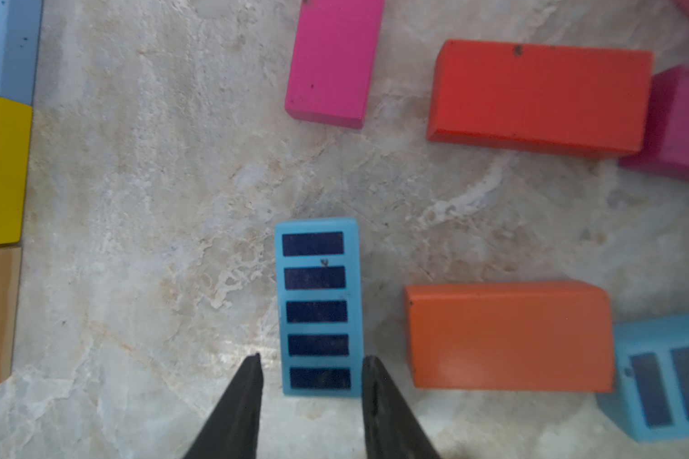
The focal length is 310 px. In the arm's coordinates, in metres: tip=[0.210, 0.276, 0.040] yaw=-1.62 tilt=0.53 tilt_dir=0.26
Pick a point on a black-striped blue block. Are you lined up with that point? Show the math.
Black-striped blue block: pixel (317, 305)
Going straight down, the gripper lands at: (323, 361)
Offset right in the picture ≈ -0.003 m
Offset up in the picture ≈ 0.017 m
Picture right, in the arm's axes = (cos(yaw), sin(yaw)) = (cos(-1.62), sin(-1.62)) = (-0.049, -0.999)
Picture up, in the arm's axes = (-sin(yaw), cos(yaw)) = (0.999, -0.049)
Move = offset right · picture right + offset up · picture up = -0.003 · (-0.049, -0.999) + 0.017 · (0.999, -0.049) = (0.017, 0.002) m
Goal = tip + move = (0.210, 0.276) + (0.017, 0.002) = (0.227, 0.278) m
Length of the move = √(0.017² + 0.002²) = 0.017 m
Lined up (within 0.02 m)? 0.017 < 0.02, so yes
